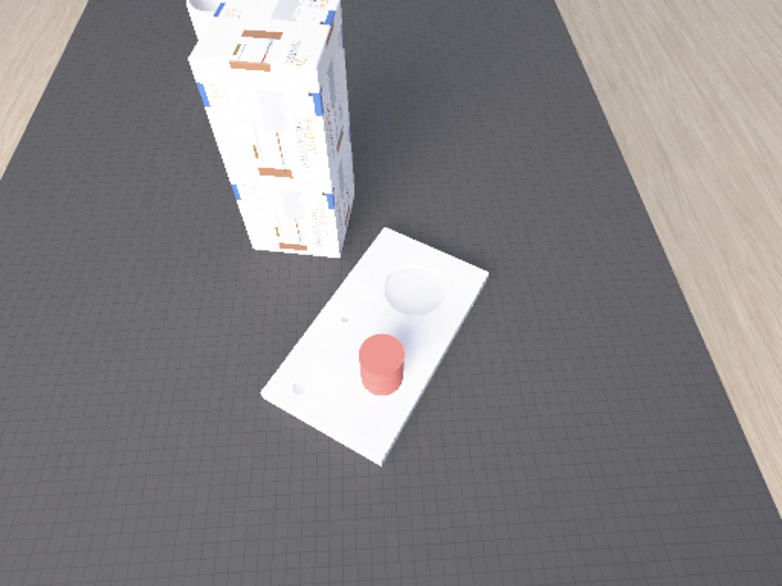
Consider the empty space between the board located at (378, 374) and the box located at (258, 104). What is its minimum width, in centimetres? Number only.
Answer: 2.0
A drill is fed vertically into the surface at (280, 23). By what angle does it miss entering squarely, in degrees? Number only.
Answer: 0
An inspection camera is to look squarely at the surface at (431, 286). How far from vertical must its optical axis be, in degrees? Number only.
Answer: 1
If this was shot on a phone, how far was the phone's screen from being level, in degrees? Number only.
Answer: 34
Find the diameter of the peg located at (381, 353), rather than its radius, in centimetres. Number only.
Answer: 3.1
